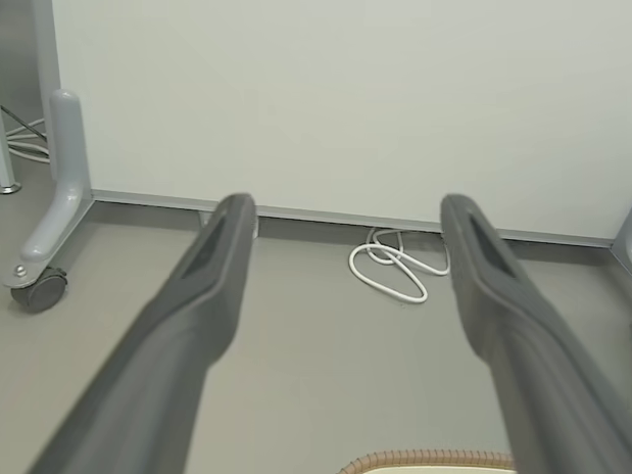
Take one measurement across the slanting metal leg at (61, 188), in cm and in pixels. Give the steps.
Physical size ≈ 24.5 cm
Opposite edges: (37, 281), (81, 112)
Size in the image = sqrt((81 - 37)^2 + (281 - 112)^2) = 175 px
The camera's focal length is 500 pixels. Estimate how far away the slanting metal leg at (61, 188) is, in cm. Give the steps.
Depth = focal length * physical size / size in the image = 500 * 24.5 / 175 = 70.0 cm
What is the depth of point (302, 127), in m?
0.76
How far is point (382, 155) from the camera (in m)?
0.79
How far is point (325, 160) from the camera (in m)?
0.79
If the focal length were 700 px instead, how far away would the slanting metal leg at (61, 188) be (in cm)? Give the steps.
Depth = focal length * physical size / size in the image = 700 * 24.5 / 175 = 98.0 cm
